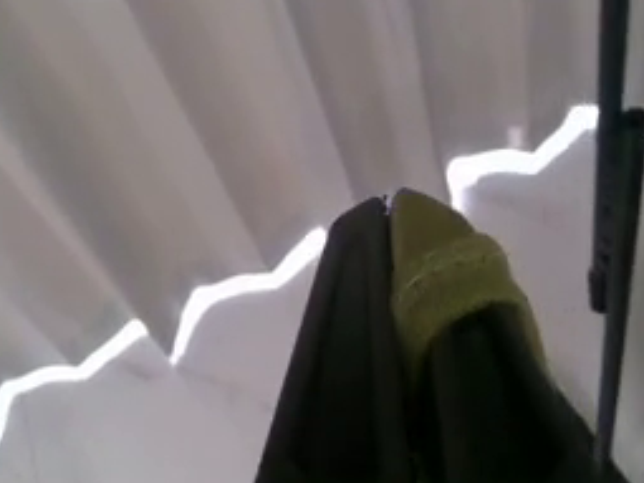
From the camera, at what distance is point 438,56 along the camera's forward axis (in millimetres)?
1377

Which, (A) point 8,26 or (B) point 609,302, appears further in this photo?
(A) point 8,26

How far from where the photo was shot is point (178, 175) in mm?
1339

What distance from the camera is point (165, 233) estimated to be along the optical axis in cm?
142.3

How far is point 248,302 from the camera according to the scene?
1.55m

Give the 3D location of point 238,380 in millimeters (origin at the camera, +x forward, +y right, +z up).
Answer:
(1466, -146, -249)

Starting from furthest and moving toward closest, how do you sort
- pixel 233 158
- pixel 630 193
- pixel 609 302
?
1. pixel 233 158
2. pixel 609 302
3. pixel 630 193

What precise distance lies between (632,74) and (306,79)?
667 mm

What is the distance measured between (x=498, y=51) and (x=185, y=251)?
2.140 ft

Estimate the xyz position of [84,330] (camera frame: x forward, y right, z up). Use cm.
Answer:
(149.9, -43.1, -16.2)

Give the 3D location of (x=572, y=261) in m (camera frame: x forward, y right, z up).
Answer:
(1.467, 0.448, -0.037)

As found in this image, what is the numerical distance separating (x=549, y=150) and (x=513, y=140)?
74mm

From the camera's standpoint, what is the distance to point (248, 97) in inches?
50.27

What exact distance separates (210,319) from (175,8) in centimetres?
63.2

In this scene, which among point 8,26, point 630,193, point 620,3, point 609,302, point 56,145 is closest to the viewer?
point 620,3

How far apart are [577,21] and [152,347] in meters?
0.96

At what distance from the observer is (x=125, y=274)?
55.83 inches

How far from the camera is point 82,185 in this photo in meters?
1.27

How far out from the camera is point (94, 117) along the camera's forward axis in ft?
3.94

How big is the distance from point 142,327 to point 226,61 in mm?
541

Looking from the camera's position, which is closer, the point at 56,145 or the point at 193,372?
the point at 56,145

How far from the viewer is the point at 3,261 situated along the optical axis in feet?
4.32

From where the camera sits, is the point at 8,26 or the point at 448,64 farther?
the point at 448,64
